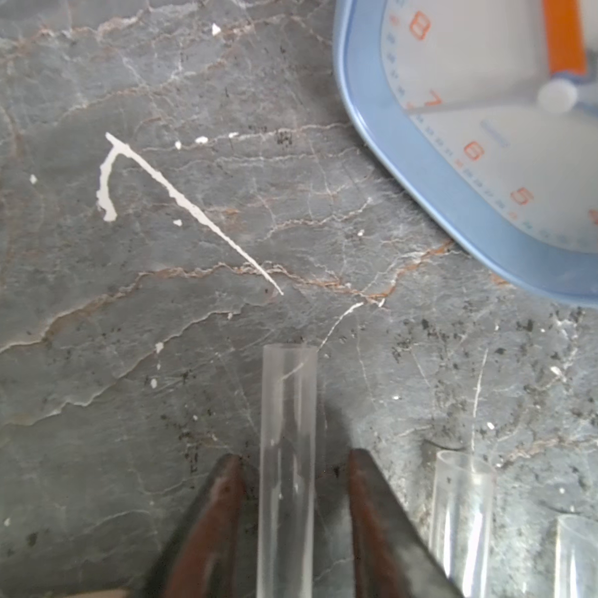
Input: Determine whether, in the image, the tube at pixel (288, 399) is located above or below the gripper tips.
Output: above
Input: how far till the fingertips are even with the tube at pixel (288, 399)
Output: 1.3 cm
